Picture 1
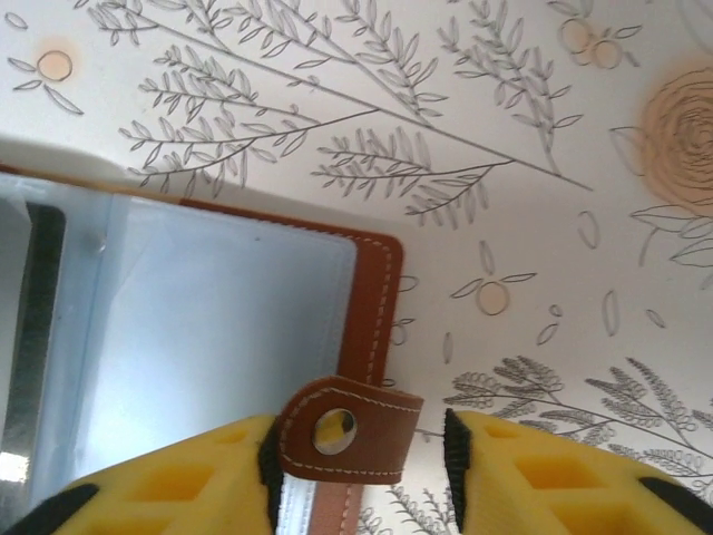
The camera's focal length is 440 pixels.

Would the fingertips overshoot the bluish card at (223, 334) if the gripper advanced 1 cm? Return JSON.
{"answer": false}
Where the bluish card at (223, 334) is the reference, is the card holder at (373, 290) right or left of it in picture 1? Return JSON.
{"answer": "right"}
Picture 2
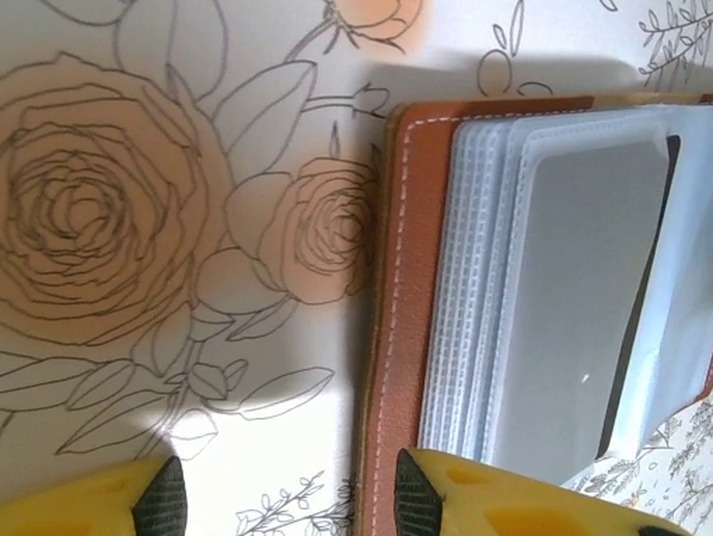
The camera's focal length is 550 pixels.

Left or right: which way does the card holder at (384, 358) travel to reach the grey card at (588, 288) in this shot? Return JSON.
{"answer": "right"}
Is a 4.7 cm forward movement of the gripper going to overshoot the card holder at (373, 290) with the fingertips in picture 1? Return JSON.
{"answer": true}
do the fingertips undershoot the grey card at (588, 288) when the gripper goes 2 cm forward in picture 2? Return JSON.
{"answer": true}
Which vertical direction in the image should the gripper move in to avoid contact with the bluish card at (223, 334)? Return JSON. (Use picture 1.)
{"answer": "down"}
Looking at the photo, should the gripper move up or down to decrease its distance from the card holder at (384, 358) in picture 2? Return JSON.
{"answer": "up"}
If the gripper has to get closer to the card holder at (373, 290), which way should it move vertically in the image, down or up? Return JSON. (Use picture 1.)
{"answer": "up"}
